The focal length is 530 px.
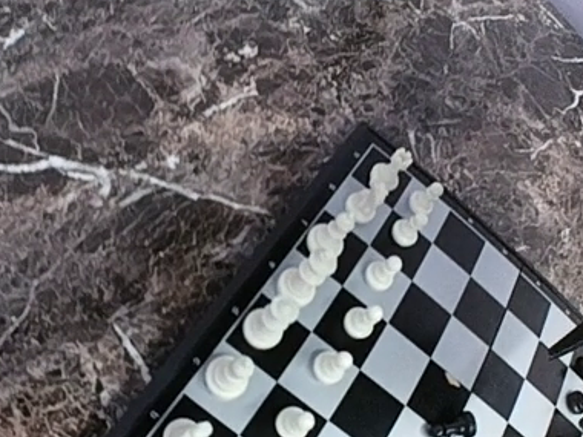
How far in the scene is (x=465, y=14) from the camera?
1.564 feet

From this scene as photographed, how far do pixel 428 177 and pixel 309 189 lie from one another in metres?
0.087

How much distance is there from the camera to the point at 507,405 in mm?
276

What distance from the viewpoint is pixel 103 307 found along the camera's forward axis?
24.4cm

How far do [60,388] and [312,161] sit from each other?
0.196 m

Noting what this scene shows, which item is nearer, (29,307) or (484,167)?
(29,307)

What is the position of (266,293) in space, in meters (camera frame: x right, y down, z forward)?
(-0.012, 0.037, 0.257)

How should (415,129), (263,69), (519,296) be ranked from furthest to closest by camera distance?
1. (415,129)
2. (263,69)
3. (519,296)

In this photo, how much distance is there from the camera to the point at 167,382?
22.3 centimetres

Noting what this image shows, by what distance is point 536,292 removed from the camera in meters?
0.323

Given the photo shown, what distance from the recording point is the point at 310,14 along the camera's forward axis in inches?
15.46

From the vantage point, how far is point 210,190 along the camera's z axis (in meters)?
0.293

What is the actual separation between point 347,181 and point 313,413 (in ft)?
0.438

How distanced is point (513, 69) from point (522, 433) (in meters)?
0.334

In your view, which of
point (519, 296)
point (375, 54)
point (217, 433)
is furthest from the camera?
point (375, 54)

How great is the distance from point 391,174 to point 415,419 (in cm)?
13.9

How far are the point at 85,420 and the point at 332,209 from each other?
0.170m

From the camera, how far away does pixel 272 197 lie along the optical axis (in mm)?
305

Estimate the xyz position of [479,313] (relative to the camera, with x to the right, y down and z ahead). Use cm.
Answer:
(11.3, 5.4, 29.8)

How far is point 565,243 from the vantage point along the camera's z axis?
380mm

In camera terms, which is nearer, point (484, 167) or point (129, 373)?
point (129, 373)

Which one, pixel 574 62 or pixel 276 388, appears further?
pixel 574 62

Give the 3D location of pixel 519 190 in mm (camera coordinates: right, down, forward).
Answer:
(177, -24, 384)
